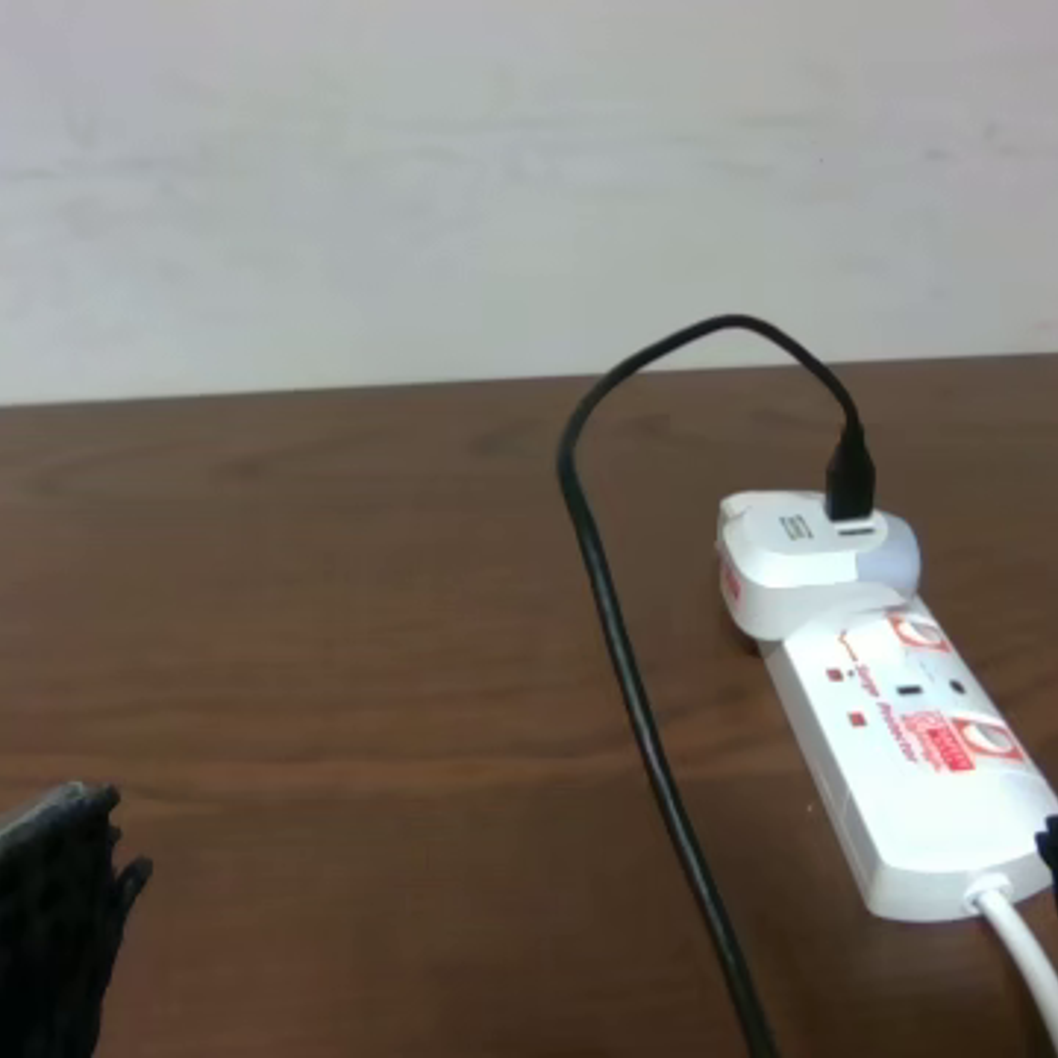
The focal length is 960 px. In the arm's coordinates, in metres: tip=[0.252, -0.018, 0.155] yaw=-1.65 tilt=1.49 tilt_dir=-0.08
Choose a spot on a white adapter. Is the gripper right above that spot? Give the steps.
White adapter: pixel (794, 545)
Where the gripper would land: below the picture
Offset right in the picture ≈ 0.076 m
Offset up in the picture ≈ 0.231 m
Picture right, in the arm's axes = (cos(yaw), sin(yaw)) = (cos(-1.65), sin(-1.65)) = (-0.079, -0.997)
Picture up, in the arm's axes = (-sin(yaw), cos(yaw)) = (0.997, -0.079)
Move = offset right * picture right + offset up * picture up = 0.076 * (-0.079, -0.997) + 0.231 * (0.997, -0.079) = (0.224, -0.094) m
Goal = tip + move = (0.252, -0.018) + (0.224, -0.094) = (0.476, -0.112) m
Length of the move = sqrt(0.224^2 + (-0.094)^2) = 0.243 m
Lined up (within 0.02 m)? 0.243 >= 0.02, so no
